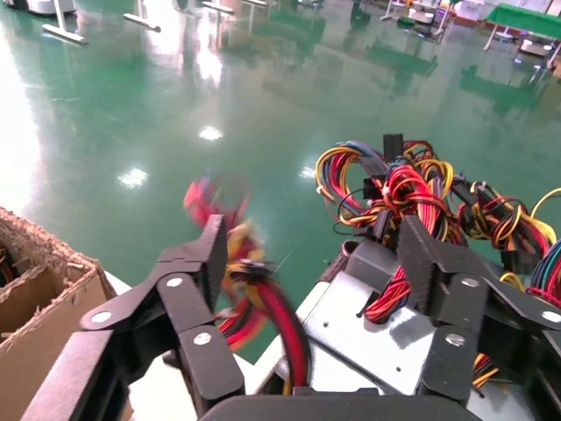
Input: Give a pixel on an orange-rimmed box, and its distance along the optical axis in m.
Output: Not in this picture
Input: Compute the depth difference, the spot at (454, 87) minus the spot at (218, 99). (Unit: m)
Output: 1.13
Input: Does this frame include the box? (yes/no)
Output: Yes
